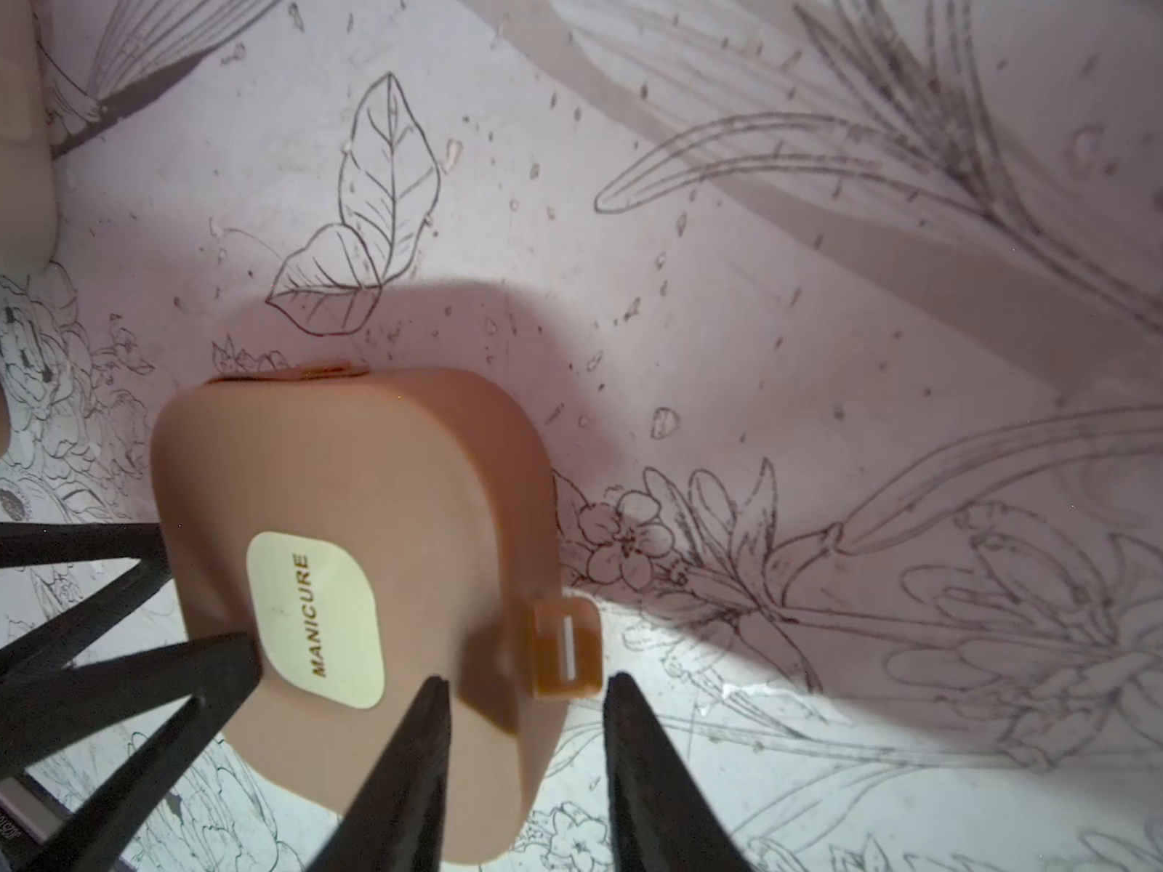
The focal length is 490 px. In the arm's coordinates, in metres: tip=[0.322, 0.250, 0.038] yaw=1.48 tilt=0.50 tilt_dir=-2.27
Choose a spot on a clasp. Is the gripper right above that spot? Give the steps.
Clasp: pixel (565, 644)
Going straight down, the gripper lands at: (530, 704)
Offset right in the picture: about 0.005 m
Offset up in the picture: about 0.011 m
Picture right, in the arm's axes = (cos(yaw), sin(yaw)) = (cos(1.48), sin(1.48)) = (0.091, 0.996)
Picture up, in the arm's axes = (-sin(yaw), cos(yaw)) = (-0.996, 0.091)
Move = offset right * picture right + offset up * picture up = 0.005 * (0.091, 0.996) + 0.011 * (-0.996, 0.091) = (-0.011, 0.006) m
New position = tip + move = (0.322, 0.250) + (-0.011, 0.006) = (0.311, 0.256) m
Distance to move = sqrt((-0.011)^2 + 0.006^2) = 0.013 m
Lined up (within 0.02 m)? 0.013 < 0.02, so yes
